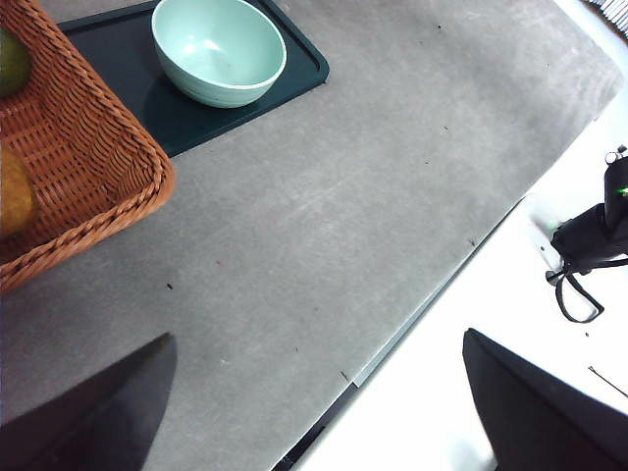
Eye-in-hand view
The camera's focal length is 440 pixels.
| the brown wicker basket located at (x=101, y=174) distance from lens | 354 mm. |
| sideways move to the brown wicker basket | Left 175 mm. |
